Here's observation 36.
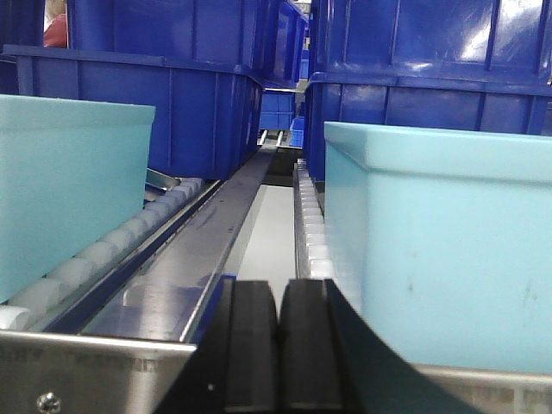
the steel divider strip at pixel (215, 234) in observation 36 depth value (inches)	15.0
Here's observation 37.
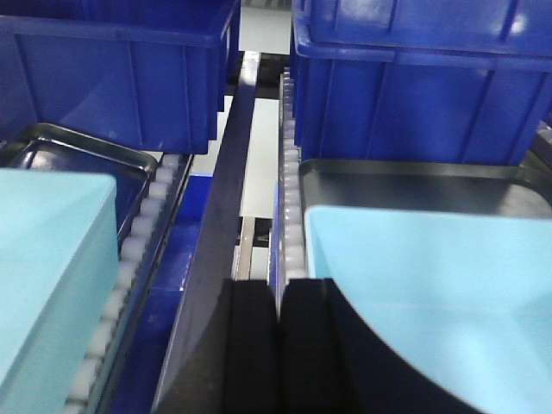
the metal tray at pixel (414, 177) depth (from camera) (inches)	23.2
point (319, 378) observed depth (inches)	2.9
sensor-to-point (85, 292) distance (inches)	13.1
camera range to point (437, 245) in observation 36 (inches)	8.1
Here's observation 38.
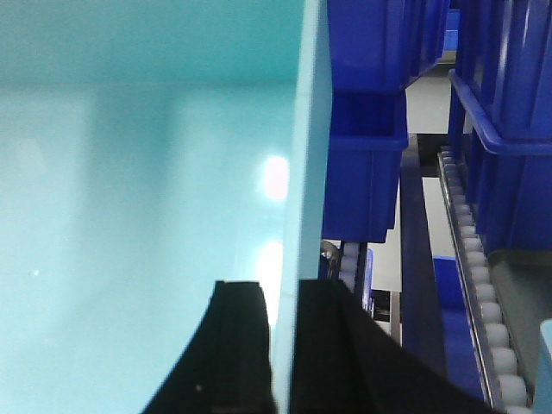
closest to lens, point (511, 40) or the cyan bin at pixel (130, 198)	cyan bin at pixel (130, 198)
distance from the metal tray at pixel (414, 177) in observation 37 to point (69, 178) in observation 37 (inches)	16.9
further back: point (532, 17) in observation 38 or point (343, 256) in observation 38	point (343, 256) in observation 38
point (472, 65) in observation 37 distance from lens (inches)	20.4
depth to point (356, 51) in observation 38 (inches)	23.0
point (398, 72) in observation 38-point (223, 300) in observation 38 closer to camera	point (223, 300) in observation 38
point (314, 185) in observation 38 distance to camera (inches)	7.5
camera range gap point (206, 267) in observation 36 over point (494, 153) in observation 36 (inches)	4.5
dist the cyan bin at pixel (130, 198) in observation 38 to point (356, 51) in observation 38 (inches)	17.5
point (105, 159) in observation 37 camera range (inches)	22.9
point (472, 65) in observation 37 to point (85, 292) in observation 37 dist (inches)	19.1
